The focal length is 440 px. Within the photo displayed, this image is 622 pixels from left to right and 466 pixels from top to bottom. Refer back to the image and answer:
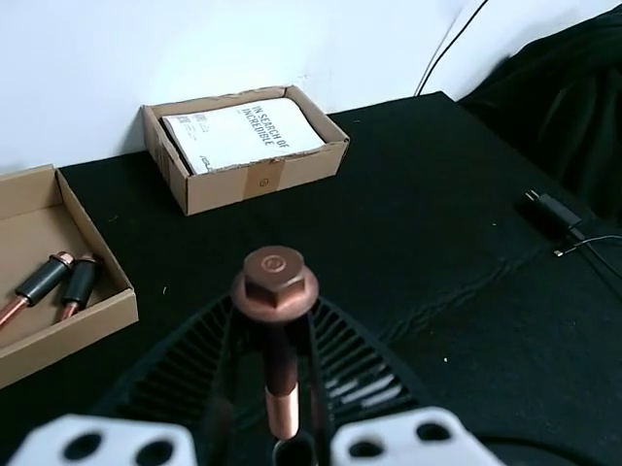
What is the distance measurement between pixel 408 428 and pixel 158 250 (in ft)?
1.007

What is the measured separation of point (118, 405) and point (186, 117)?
0.350 meters

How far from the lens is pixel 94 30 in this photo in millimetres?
336

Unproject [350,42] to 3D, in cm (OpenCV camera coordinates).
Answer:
(5.1, -19.7, 47.4)

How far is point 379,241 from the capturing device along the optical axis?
0.414 metres

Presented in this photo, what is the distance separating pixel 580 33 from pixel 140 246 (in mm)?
647

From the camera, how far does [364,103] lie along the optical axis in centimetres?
56.5

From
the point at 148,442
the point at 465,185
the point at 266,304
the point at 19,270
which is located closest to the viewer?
the point at 148,442

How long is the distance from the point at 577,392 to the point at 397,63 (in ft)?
1.302

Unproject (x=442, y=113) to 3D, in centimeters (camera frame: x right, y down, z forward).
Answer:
(18.2, -14.8, 57.6)

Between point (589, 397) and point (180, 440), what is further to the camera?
point (589, 397)

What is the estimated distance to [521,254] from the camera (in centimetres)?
45.0

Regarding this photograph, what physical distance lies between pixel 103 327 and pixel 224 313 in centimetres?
21.8

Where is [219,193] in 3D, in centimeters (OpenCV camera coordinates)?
(-7.2, -2.9, 38.2)

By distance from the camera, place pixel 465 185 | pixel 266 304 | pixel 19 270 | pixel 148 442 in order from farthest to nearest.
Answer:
pixel 465 185 > pixel 19 270 > pixel 266 304 > pixel 148 442

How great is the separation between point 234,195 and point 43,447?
1.084ft

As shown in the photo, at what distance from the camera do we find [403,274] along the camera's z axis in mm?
397

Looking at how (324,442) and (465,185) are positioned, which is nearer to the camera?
(324,442)

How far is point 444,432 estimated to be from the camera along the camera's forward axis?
7.6 centimetres

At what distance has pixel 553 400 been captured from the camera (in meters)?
0.353

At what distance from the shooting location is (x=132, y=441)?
7.0 centimetres

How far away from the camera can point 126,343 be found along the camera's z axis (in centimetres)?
30.3
